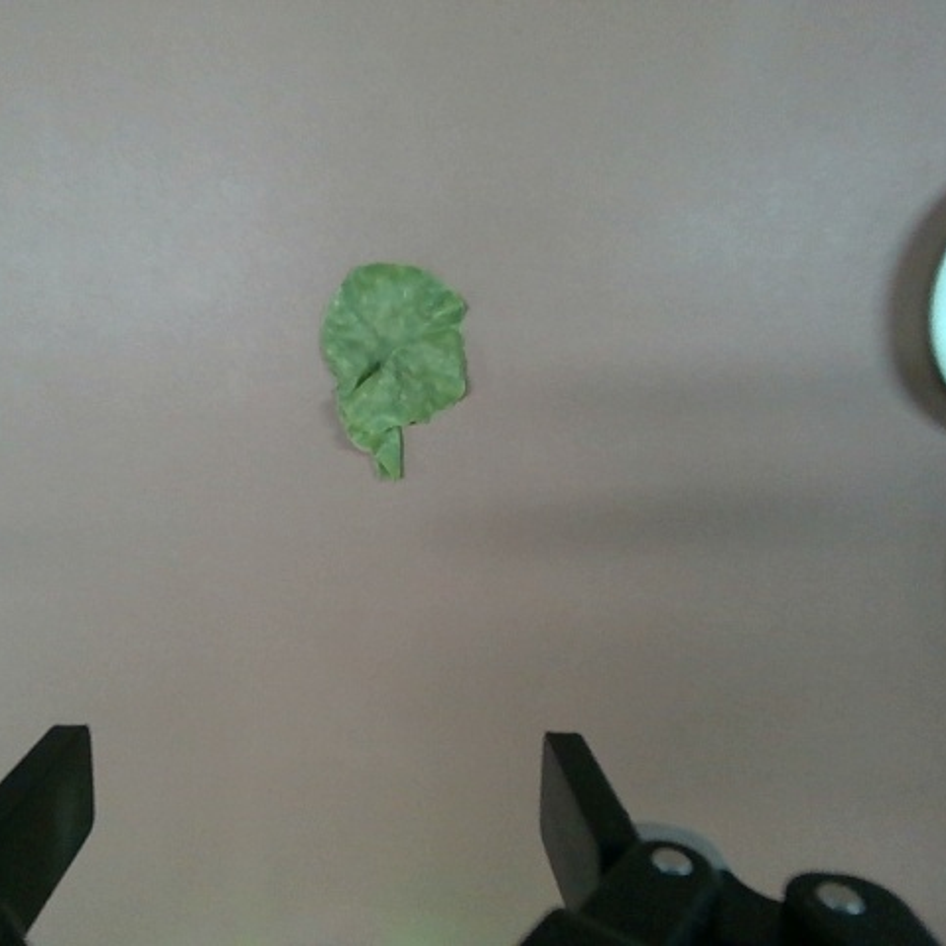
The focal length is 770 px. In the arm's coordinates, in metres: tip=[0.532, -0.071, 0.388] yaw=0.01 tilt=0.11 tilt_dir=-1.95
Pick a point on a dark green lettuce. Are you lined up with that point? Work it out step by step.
Dark green lettuce: pixel (397, 371)
Where the gripper would land: (374, 465)
Error right in the picture ≈ 0.017 m
Error up in the picture ≈ 0.067 m
Picture right, in the arm's axes = (cos(yaw), sin(yaw)) = (cos(0.01), sin(0.01)) = (1.000, 0.010)
Picture up, in the arm's axes = (-sin(yaw), cos(yaw)) = (-0.010, 1.000)
Move = error right · picture right + error up · picture up = 0.017 · (1.000, 0.010) + 0.067 · (-0.010, 1.000) = (0.016, 0.067) m
Target = tip + move = (0.532, -0.071) + (0.016, 0.067) = (0.548, -0.004) m
Distance to move = √(0.016² + 0.067²) = 0.069 m
Lined up (within 0.02 m)? 0.069 ≥ 0.02, so no
